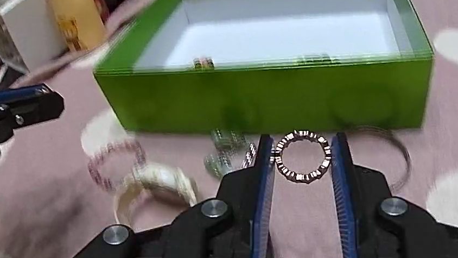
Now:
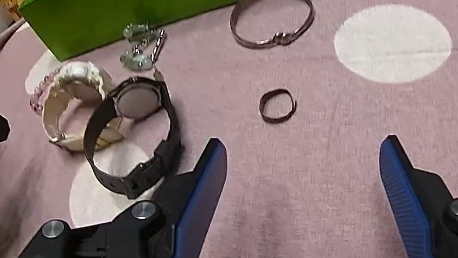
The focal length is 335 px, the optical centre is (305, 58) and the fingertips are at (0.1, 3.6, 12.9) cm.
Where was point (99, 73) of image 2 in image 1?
[190, 186]
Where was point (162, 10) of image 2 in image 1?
[252, 116]
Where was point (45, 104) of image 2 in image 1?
[121, 194]
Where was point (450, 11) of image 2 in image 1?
out of view
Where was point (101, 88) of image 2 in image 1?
[191, 201]
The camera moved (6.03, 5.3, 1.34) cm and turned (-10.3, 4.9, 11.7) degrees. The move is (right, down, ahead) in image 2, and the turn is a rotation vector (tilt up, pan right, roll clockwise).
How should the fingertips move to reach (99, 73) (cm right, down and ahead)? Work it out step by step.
Same point in image 1: (190, 186)
Lens distortion: too large to triangulate
Estimated depth: about 19.4 cm
Right of the camera: about -13.8 cm
Down from the camera: about 1.0 cm
From the fingertips = (right, down, depth) - fingertips = (-13.8, 1.0, 19.4) - (0.1, 3.6, 12.9) = (-13.9, -2.6, 6.5) cm
Is that point where the fingertips would close? no
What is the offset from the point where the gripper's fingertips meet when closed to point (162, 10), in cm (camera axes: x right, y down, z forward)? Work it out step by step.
Same point in image 1: (252, 116)
Lens distortion: too large to triangulate
Estimated depth: about 25.2 cm
Right of the camera: about -11.6 cm
Down from the camera: about -3.9 cm
From the fingertips = (right, down, depth) - fingertips = (-11.6, -3.9, 25.2) - (0.1, 3.6, 12.9) = (-11.7, -7.5, 12.3) cm
Is that point where the fingertips would close? no
